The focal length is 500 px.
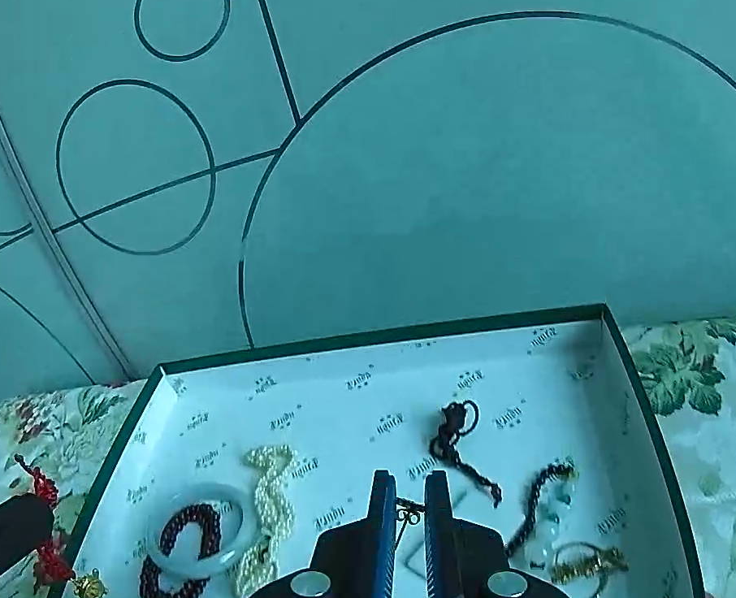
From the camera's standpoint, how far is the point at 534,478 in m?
0.240

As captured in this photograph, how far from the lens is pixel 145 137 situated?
1.095 feet

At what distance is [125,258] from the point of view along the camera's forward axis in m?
0.398

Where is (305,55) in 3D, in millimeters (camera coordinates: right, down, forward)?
(-42, -156, 292)

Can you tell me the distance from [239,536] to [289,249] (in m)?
0.211

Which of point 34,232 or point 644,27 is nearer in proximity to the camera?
point 644,27

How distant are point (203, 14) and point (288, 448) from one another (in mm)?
288

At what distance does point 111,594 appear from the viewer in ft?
0.782

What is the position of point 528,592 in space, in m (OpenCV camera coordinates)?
(0.025, 0.047, 0.067)

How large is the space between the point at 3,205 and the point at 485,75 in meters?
0.427

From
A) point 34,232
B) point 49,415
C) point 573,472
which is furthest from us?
point 49,415

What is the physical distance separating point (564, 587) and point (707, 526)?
0.270 ft

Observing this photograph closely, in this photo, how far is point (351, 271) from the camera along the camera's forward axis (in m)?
0.379

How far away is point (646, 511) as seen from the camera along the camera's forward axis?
0.201 metres

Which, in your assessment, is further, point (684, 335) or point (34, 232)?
point (34, 232)

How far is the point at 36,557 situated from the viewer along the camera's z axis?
0.903ft

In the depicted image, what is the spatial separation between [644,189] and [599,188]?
0.034 m

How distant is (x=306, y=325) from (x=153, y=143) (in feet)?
0.631

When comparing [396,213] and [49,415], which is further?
[49,415]

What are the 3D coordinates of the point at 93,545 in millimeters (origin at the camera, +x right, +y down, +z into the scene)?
(-178, 147, 253)

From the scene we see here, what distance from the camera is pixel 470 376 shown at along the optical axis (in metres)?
0.317

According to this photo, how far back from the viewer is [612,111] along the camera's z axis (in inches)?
11.10

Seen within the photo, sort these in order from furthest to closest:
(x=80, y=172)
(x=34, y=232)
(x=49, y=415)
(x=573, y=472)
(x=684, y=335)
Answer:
(x=49, y=415)
(x=34, y=232)
(x=80, y=172)
(x=684, y=335)
(x=573, y=472)
